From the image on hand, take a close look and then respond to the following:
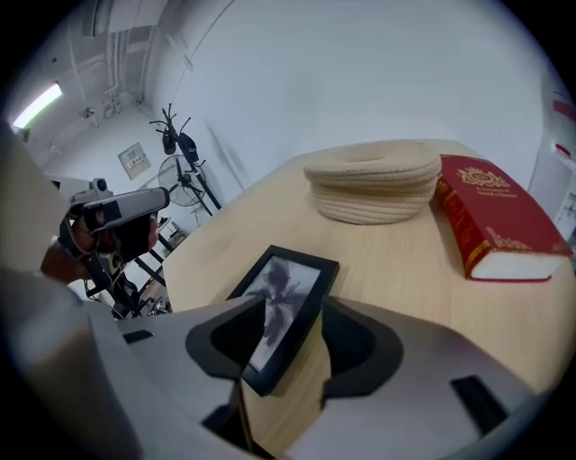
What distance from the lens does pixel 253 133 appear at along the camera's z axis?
3.072 ft

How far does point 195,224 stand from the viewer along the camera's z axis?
243.2cm

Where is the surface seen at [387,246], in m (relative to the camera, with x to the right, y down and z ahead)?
(0.121, 0.021, 0.149)

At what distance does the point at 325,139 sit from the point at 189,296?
951 millimetres

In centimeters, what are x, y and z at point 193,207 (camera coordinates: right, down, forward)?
(-195.8, -44.2, 234.8)

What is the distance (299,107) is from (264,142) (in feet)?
1.32

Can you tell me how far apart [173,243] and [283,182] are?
8.287 feet

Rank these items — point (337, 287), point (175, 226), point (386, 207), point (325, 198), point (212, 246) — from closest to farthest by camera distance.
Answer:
point (337, 287)
point (386, 207)
point (325, 198)
point (212, 246)
point (175, 226)

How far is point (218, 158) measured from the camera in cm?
136.6

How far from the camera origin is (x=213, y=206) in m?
2.36

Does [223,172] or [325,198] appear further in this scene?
[223,172]

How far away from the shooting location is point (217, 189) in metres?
1.87

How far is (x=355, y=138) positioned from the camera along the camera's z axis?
0.64 m

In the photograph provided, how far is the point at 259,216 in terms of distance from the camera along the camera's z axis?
0.35 metres

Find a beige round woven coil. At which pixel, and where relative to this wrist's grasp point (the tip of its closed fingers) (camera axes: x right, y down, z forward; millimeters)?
(371, 181), offset (98, -109, 30)

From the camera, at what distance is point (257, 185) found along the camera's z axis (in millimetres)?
617

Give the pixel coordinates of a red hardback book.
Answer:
(493, 223)

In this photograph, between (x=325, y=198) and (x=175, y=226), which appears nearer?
(x=325, y=198)

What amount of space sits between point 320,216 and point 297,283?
0.14 m
